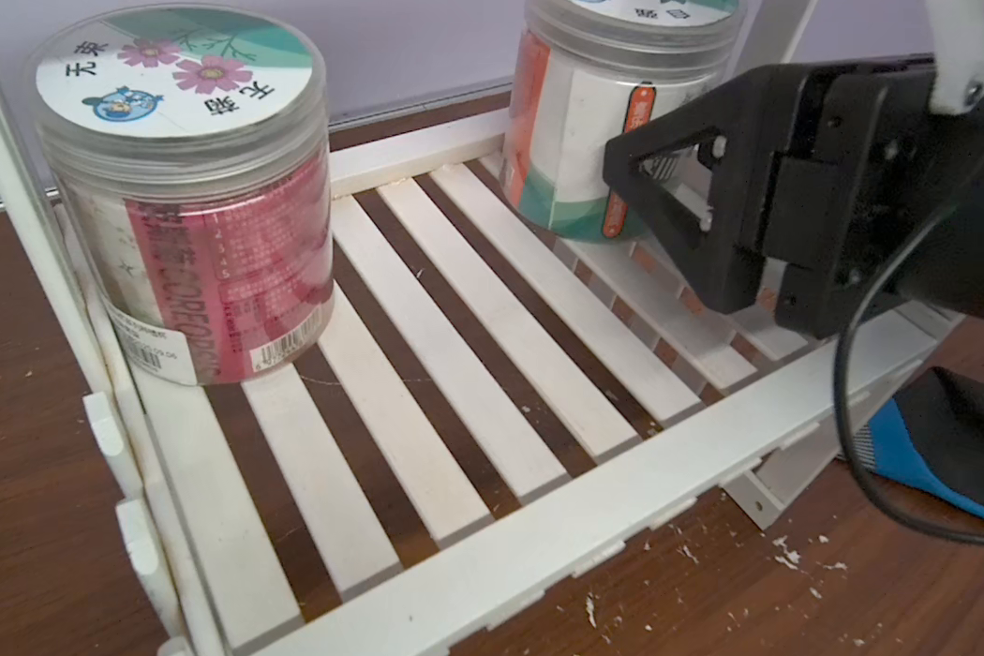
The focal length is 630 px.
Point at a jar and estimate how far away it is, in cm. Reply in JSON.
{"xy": [184, 129], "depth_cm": 16.0}
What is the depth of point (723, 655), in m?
0.305
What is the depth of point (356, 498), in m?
0.195
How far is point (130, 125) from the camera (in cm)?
16.0
